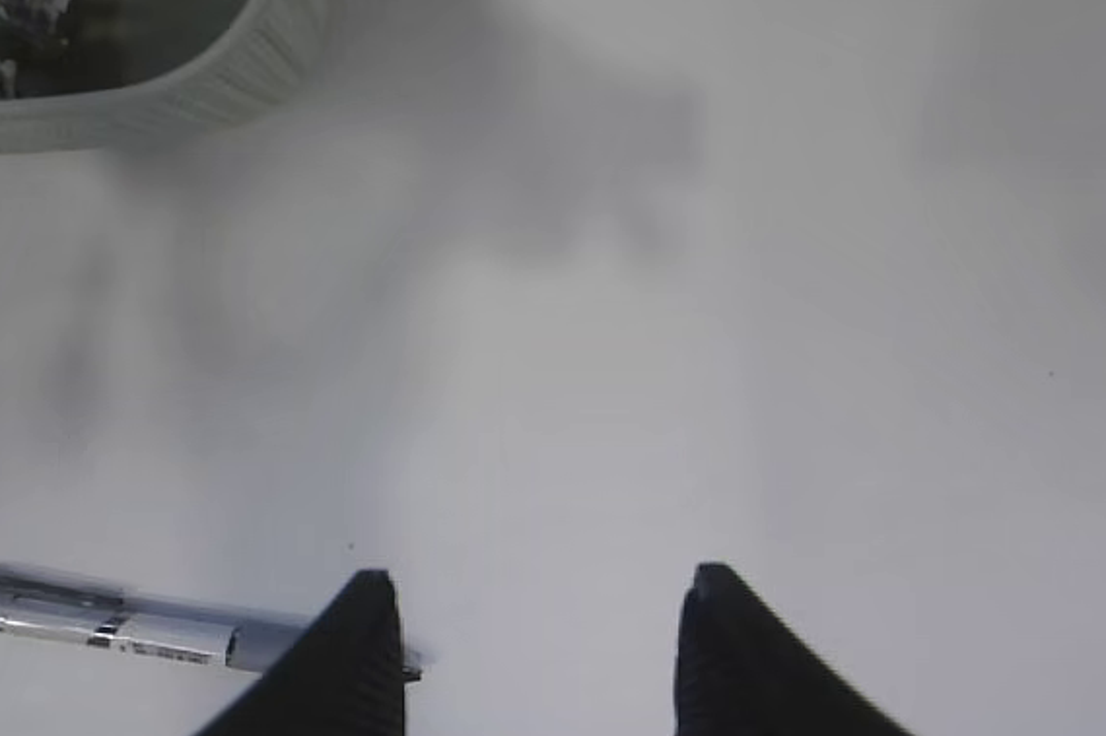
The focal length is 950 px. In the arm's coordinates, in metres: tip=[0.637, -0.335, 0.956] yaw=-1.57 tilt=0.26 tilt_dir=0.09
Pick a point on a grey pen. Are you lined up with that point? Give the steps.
Grey pen: at (117, 624)
Where the gripper would land: (539, 388)
Error right in the image ≈ -0.122 m
Error up in the image ≈ -0.067 m
Image right, in the arm's axes = (cos(yaw), sin(yaw)) = (cos(-1.57), sin(-1.57)) = (0.001, -1.000)
Image up, in the arm's axes = (-sin(yaw), cos(yaw)) = (1.000, 0.001)
Move = error right · image right + error up · image up = -0.122 · (0.001, -1.000) + (-0.067) · (1.000, 0.001) = (-0.067, 0.122) m
Target = tip + move = (0.637, -0.335) + (-0.067, 0.122) = (0.570, -0.213) m
Length of the move = √((-0.067)² + 0.122²) = 0.139 m
Lined up (within 0.02 m)? 0.139 ≥ 0.02, so no
